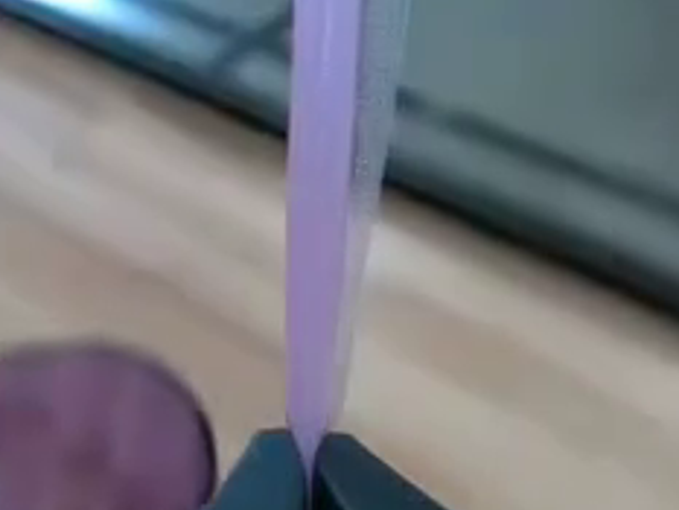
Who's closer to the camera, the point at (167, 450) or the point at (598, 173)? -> The point at (167, 450)
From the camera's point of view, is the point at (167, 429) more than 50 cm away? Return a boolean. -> False
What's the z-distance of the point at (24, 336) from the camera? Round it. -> About 47 cm
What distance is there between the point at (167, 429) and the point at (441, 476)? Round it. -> About 19 cm
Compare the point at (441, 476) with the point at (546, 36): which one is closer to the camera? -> The point at (441, 476)
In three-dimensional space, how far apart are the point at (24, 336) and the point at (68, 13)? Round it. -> About 30 cm
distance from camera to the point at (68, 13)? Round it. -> About 68 cm
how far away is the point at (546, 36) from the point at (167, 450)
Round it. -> About 216 cm
